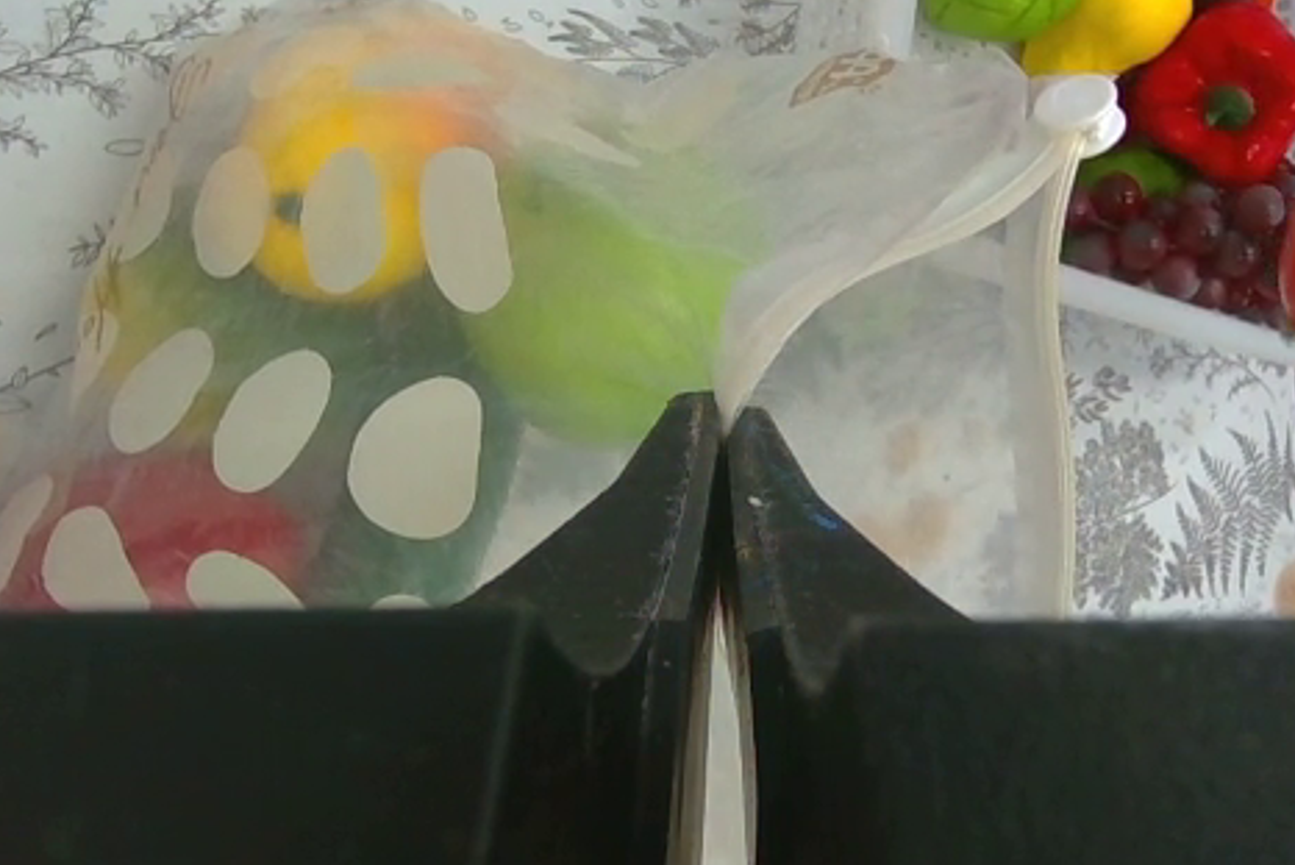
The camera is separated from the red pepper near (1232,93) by 47 centimetres.
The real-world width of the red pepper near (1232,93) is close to 7 centimetres.
